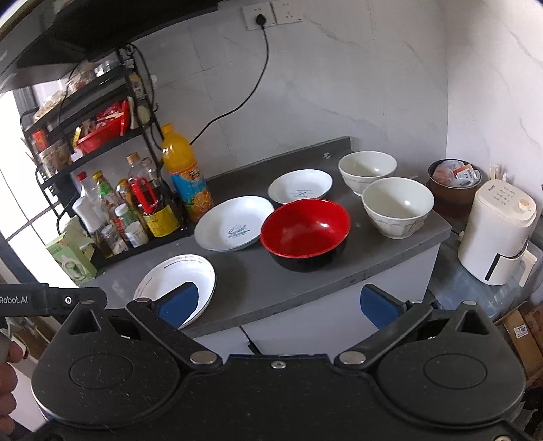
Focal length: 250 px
camera range to the spot at pixel (x=122, y=142):
0.508 m
depth to the spot at pixel (x=281, y=109):
0.747 m
Euclidean distance the spot at pixel (x=357, y=284) to the spot at pixel (x=304, y=260):
0.144 m
camera-to-spot at pixel (x=357, y=284) distance:
0.477 m
camera-to-spot at pixel (x=179, y=22) distance:
0.507 m
the spot at pixel (x=281, y=109) / the spot at pixel (x=179, y=22) distance:
0.433 m
the spot at pixel (x=96, y=161)–the spot at pixel (x=318, y=206) distance:
0.721 m
the spot at pixel (x=304, y=260) camera depth:
0.412 m
